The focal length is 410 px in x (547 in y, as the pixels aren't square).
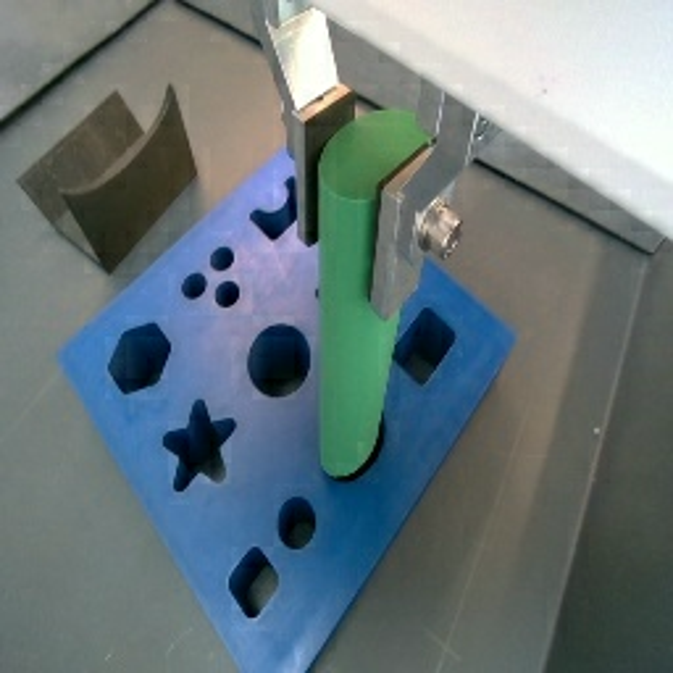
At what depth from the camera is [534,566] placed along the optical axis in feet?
0.890

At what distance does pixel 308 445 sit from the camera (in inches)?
10.08

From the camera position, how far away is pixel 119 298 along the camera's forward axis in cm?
30.4

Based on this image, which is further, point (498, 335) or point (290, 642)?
point (498, 335)

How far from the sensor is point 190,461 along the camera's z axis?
283 millimetres

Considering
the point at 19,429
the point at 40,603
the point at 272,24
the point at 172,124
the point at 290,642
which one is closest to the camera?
the point at 272,24

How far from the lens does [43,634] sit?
10.33 inches

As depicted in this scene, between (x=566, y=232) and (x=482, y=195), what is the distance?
0.081m

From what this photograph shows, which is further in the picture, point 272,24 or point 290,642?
point 290,642

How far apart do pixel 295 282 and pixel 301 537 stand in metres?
0.134

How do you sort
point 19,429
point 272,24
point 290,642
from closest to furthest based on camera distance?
point 272,24 → point 290,642 → point 19,429

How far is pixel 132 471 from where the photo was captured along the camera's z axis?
25.2cm

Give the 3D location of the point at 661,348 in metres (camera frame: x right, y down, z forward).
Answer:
(0.240, 0.005, 0.294)

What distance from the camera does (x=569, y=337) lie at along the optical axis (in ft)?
1.110

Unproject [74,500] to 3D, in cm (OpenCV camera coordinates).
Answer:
(-18.4, 8.8, 29.6)

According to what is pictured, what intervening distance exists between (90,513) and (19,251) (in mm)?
225

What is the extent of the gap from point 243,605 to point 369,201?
19.4 centimetres

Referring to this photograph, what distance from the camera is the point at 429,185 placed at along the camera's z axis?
104 millimetres

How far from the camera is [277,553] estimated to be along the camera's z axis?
232 millimetres

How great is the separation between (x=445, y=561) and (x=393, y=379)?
0.322 feet

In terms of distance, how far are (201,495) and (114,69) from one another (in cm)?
45.3

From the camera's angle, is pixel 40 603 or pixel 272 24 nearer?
pixel 272 24

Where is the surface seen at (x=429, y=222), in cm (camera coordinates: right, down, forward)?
(2.7, -2.3, 11.0)
